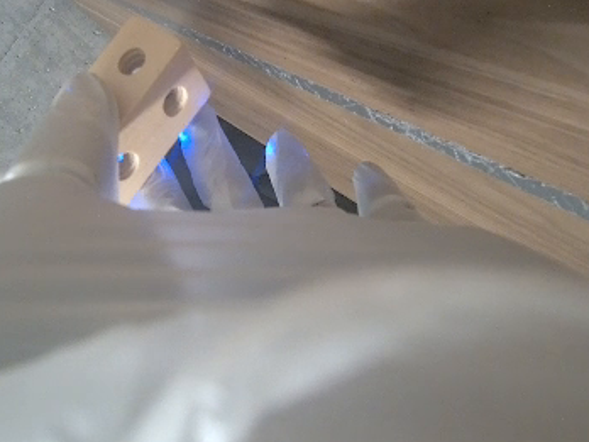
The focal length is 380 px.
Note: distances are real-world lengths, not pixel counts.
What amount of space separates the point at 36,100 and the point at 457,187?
2.383ft

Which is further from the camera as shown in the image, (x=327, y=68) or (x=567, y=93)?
(x=327, y=68)

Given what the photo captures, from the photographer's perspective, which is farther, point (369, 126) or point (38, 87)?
point (38, 87)

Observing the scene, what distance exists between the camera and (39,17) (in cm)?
58.3

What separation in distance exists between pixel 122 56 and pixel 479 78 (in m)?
0.141

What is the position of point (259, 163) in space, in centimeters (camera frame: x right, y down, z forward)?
(-5.8, -8.5, 59.0)

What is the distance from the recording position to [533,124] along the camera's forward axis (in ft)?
0.554

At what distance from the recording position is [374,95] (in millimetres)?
231

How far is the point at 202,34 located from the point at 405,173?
0.210m

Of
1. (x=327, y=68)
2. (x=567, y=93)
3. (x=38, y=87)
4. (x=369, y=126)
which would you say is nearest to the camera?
(x=567, y=93)

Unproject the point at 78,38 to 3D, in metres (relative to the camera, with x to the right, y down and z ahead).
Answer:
(-0.410, -0.319, 0.646)

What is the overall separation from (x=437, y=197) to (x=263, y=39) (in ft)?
0.566

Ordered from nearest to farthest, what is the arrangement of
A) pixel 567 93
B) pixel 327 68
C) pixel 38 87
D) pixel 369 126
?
pixel 567 93, pixel 327 68, pixel 369 126, pixel 38 87

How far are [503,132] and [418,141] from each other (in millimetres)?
63

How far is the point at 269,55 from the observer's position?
27.3 centimetres

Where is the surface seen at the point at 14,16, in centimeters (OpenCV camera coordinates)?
(-47.1, -31.7, 55.6)

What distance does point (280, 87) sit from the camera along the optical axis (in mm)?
320

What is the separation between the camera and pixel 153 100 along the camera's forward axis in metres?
0.124

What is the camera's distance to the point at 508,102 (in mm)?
167

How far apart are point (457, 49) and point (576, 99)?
42mm

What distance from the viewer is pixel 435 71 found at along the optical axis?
0.177m

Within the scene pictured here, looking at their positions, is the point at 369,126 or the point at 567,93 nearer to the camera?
the point at 567,93

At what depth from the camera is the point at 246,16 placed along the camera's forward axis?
0.798 ft
